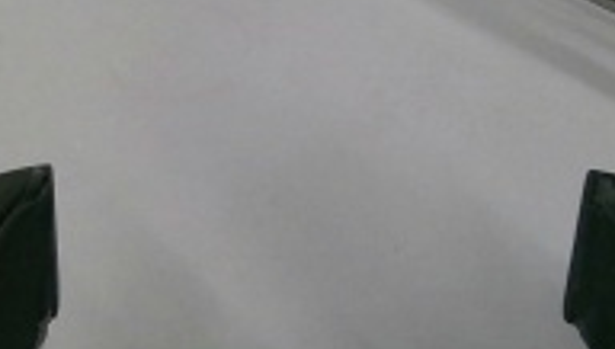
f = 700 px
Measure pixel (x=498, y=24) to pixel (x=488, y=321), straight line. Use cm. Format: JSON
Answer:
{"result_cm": 9.1}
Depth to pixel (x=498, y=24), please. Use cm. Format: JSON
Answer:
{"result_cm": 19.5}
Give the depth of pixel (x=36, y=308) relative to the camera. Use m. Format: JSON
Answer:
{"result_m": 0.086}
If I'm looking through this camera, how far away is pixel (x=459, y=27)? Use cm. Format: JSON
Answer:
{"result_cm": 19.4}
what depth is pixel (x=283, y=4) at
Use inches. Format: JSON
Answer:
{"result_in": 7.8}
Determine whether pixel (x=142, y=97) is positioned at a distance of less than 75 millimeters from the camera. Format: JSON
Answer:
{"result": false}
